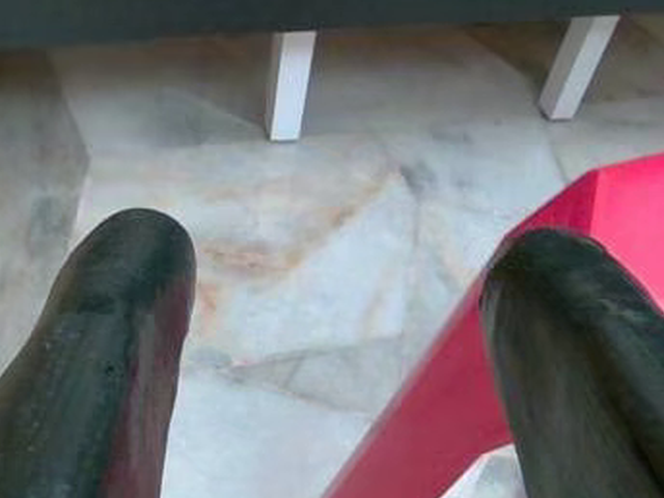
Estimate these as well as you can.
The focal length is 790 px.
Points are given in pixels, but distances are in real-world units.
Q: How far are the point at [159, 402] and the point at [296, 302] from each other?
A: 745 millimetres
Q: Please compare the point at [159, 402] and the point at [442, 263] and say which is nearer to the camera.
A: The point at [159, 402]
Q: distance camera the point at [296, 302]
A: 827 millimetres
